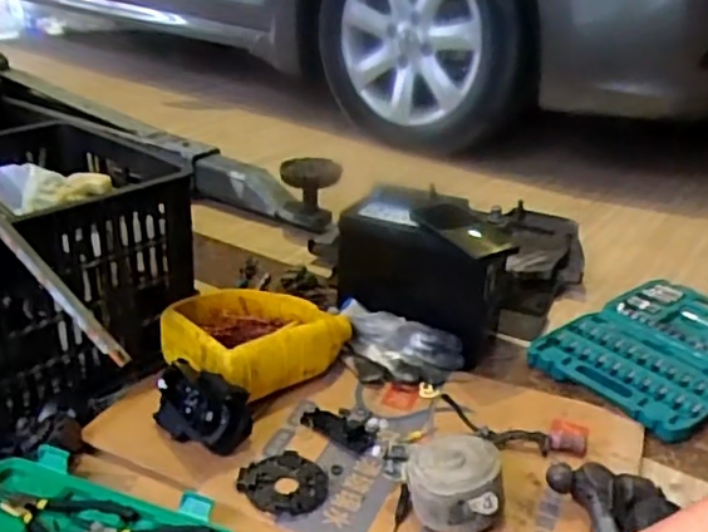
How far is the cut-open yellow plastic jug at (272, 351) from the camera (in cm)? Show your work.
Endpoints: (171, 305), (327, 370)
True size ≈ 23.2 cm
Apparent size = √((327 - 171)² + (370 - 305)²) = 169 px
Focal length ≈ 730 px
Distance from the camera = focal length × true size / apparent size = 730 × 23.2 / 169 = 100.2 cm
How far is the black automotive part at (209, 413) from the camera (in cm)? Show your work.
Endpoints: (156, 384), (252, 425)
True size ≈ 12.4 cm
Apparent size = √((252 - 156)² + (425 - 384)²) = 104 px
Distance from the camera = focal length × true size / apparent size = 730 × 12.4 / 104 = 87.0 cm
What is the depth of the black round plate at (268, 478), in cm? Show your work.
Endpoints: (235, 483), (328, 483)
True size ≈ 10.4 cm
Apparent size = 328 - 235 = 93 px
Distance from the camera = focal length × true size / apparent size = 730 × 10.4 / 93 = 81.6 cm
